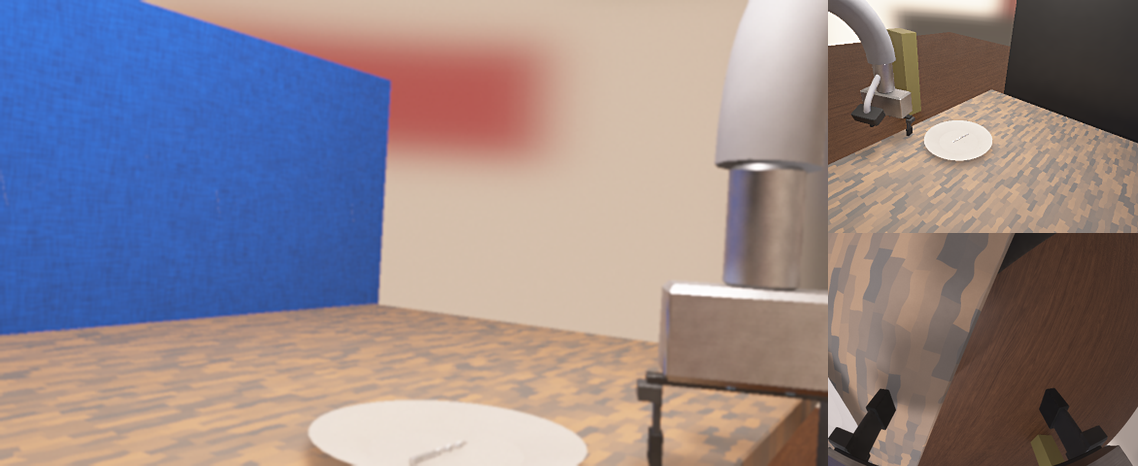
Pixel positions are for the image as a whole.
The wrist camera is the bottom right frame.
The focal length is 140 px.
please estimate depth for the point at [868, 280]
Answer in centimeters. 6.2 cm
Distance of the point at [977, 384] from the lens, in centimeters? 100.8 cm
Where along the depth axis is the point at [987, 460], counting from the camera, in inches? 56.3 in
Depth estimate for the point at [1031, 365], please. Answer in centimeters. 100.2 cm
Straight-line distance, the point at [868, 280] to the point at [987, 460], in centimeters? 198.0 cm
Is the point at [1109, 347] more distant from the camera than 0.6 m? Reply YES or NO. YES
